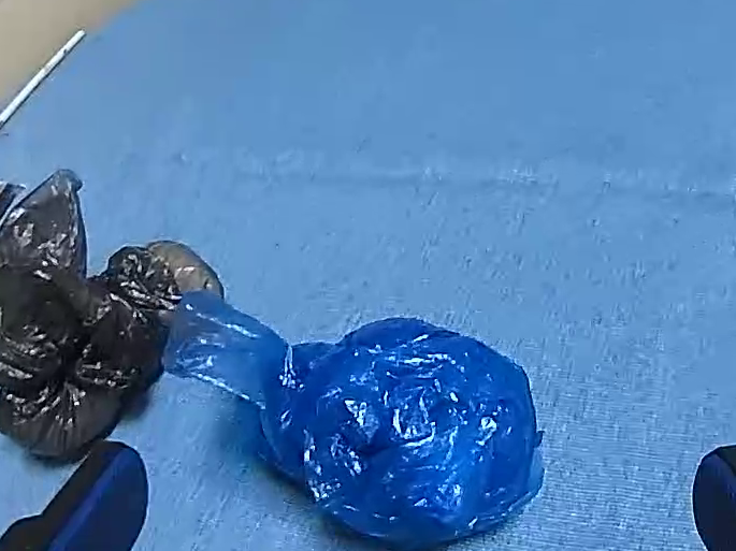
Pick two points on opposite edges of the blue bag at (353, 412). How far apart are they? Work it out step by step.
Real size ≈ 5.8 cm
Opposite edges: (339, 522), (365, 326)
Apparent size = sqrt((365 - 339)^2 + (522 - 326)^2) = 198 px
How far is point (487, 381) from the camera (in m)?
0.179
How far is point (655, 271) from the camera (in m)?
0.248
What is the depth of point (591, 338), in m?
0.235
